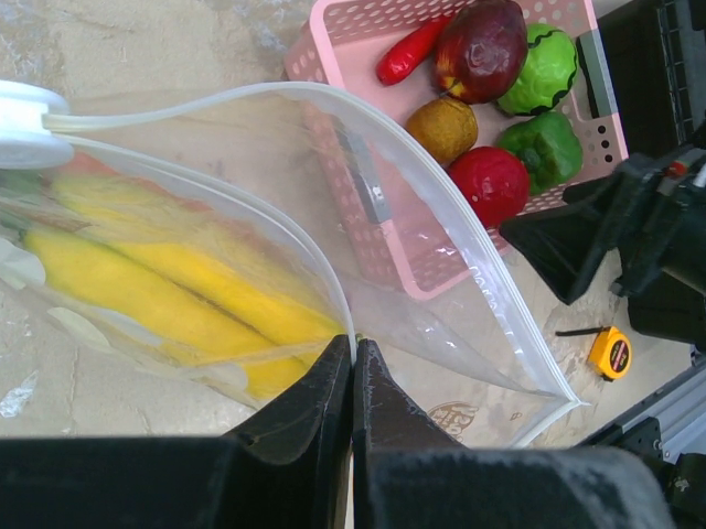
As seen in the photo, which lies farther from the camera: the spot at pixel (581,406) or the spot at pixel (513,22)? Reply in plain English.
When the spot at pixel (581,406) and the spot at pixel (513,22) are compared by camera distance, the farther is the spot at pixel (581,406).
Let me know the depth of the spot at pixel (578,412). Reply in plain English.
The spot at pixel (578,412) is at a depth of 22 inches.
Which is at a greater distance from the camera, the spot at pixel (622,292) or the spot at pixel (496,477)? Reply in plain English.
Of the spot at pixel (622,292) and the spot at pixel (496,477), the one with the larger depth is the spot at pixel (622,292).
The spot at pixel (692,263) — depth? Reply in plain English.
The spot at pixel (692,263) sits 10 inches from the camera.
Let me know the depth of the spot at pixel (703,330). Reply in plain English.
The picture puts the spot at pixel (703,330) at a depth of 20 inches.
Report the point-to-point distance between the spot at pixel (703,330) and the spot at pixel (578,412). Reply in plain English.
The spot at pixel (703,330) and the spot at pixel (578,412) sit about 7 inches from each other.
